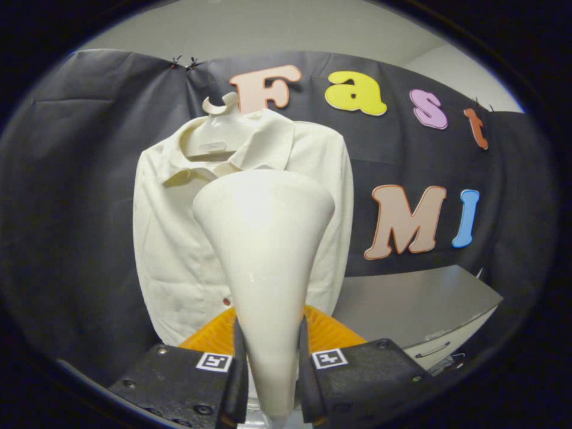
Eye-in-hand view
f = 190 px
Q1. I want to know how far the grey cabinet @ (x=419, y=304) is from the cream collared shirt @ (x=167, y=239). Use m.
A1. 0.569 m

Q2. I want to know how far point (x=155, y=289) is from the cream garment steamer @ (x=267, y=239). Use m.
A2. 0.332 m

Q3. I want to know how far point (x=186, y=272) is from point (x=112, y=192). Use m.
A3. 0.401 m

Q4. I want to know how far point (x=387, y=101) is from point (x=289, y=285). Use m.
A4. 0.811 m

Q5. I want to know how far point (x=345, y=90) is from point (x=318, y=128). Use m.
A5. 0.501 m

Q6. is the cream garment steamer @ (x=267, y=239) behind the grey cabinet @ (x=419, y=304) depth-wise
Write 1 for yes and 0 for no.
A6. 0

